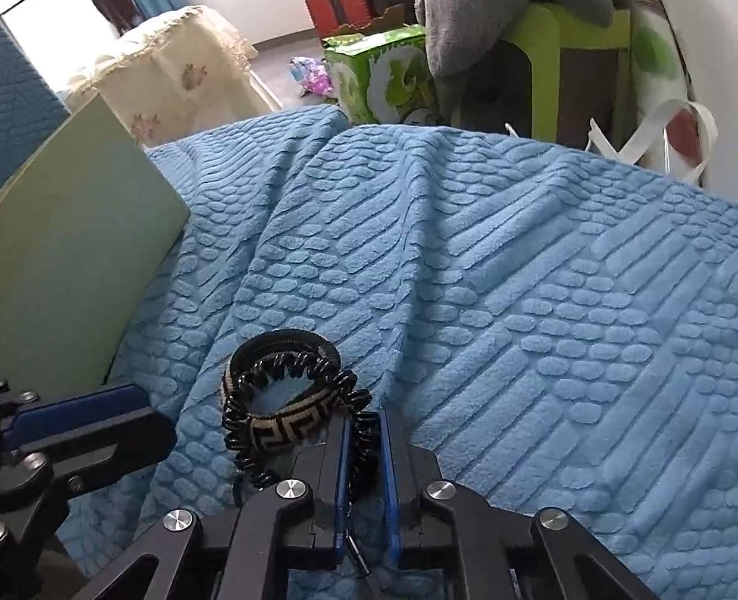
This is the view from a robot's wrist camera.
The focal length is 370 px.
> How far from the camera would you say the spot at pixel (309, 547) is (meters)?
0.061 m
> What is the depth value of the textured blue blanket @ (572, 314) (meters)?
0.134 m
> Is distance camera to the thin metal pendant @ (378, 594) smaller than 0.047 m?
No
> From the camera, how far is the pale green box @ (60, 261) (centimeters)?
14.3 cm
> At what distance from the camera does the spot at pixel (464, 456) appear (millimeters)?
115 mm
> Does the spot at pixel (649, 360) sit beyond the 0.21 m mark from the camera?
No
